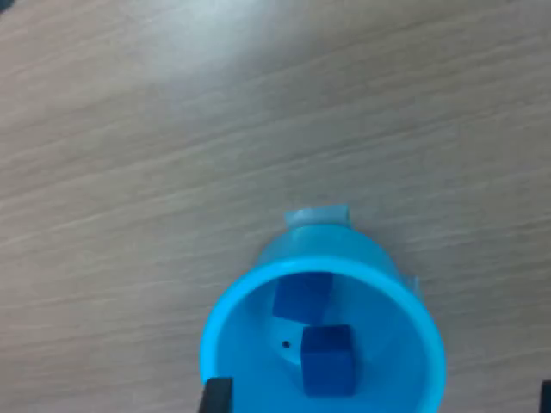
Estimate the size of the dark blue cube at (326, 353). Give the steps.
Real span ≈ 3.4 cm
Edges: (325, 326), (329, 395)
Span in the image = √((329 − 325)² + (395 − 326)²) = 69 px
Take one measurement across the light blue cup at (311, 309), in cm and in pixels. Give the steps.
Real span ≈ 8.6 cm
Edges: (213, 309), (426, 309)
Span in the image = 426 − 213 = 213 px
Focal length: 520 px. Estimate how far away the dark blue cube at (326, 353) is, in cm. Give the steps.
Distance = focal length × real span ÷ span in the image = 520 × 3.4 ÷ 69 = 25.6 cm
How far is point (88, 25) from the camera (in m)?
0.262
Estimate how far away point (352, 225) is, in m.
0.274
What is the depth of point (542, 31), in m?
0.238
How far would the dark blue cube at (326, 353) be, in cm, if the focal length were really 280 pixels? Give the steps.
Distance = focal length × real span ÷ span in the image = 280 × 3.4 ÷ 69 = 13.8 cm
